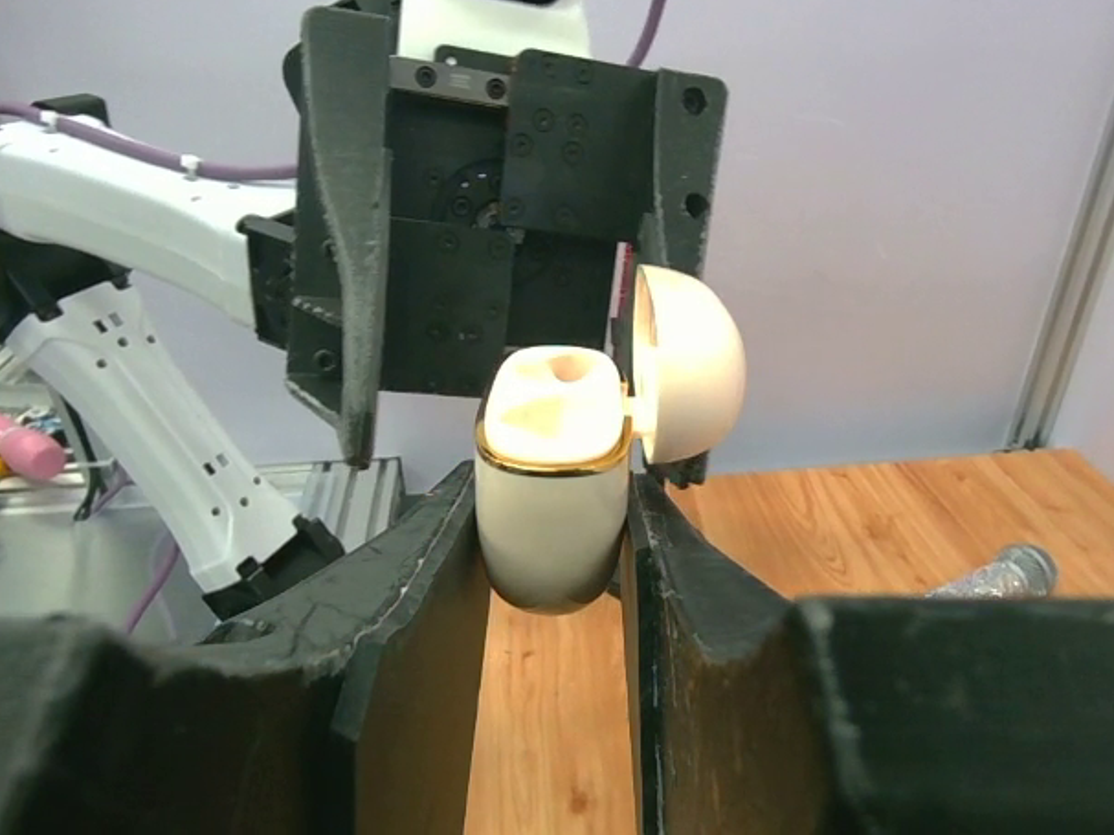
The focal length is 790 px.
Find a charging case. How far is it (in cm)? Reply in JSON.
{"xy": [566, 421], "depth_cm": 11.1}
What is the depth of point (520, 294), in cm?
24.1
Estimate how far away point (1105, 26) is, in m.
0.710
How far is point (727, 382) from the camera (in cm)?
12.8
